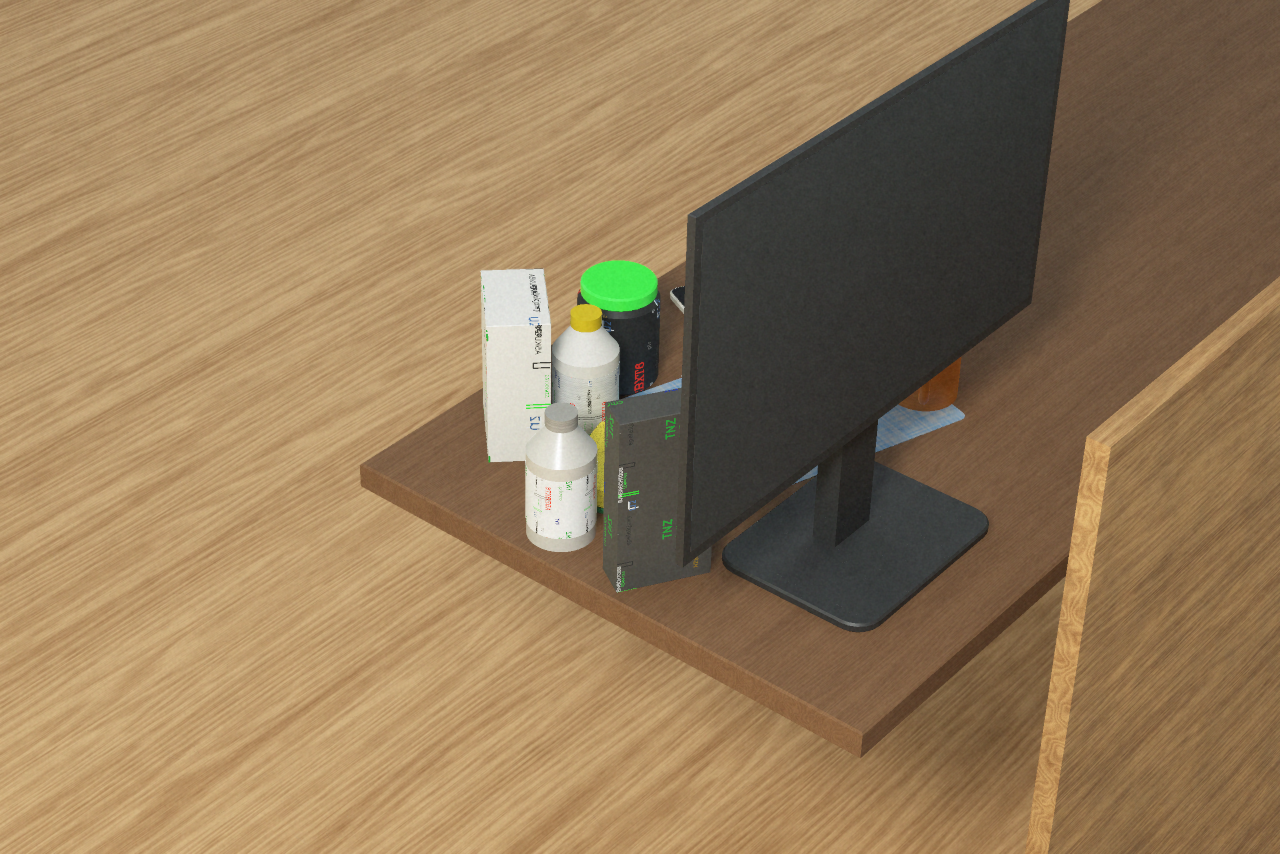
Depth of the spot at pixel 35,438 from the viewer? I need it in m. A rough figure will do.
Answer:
roughly 3.7 m
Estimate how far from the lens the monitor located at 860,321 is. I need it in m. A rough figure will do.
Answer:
roughly 2.2 m
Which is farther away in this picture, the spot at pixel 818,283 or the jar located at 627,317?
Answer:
the jar located at 627,317
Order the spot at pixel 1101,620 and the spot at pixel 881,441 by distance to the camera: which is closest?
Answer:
the spot at pixel 1101,620
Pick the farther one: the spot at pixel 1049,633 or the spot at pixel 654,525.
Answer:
the spot at pixel 1049,633
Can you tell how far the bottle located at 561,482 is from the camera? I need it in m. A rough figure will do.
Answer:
roughly 2.3 m
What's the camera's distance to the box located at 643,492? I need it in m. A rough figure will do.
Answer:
roughly 2.2 m
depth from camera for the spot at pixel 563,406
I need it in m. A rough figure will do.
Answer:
roughly 2.3 m
